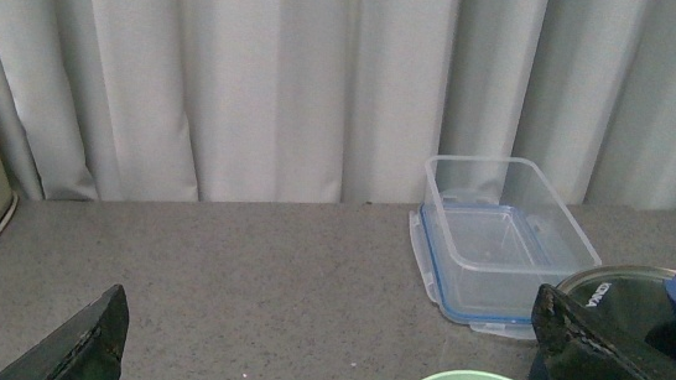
- Right or left — which way should the gripper go to line up with the dark round lid seen at x=624, y=286?
- Right.
- Is it true that advancing the gripper 120 mm would make its fingertips overshoot the dark round lid seen at x=624, y=286?
- No.
